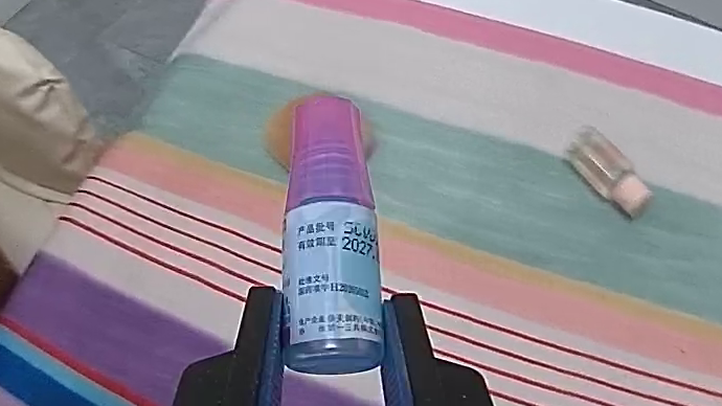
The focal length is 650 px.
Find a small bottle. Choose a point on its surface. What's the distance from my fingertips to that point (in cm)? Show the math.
Where the fingertips would meet: at (328, 321), depth ≈ 12.9 cm
Small bottle: at (328, 219), depth ≈ 11.9 cm
Forward = object depth − fingertip depth = 11.9 − 12.9 = -1.0 cm
Right of the fingertips ≈ 0.0 cm
Down from the fingertips ≈ -2.3 cm
Distance = √(forward² + right² + down²) = √((-1.0)² + 0.0² + (-2.3)²) = 2.5 cm
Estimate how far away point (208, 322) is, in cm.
35.2
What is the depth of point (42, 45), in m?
1.24
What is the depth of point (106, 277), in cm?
37.4
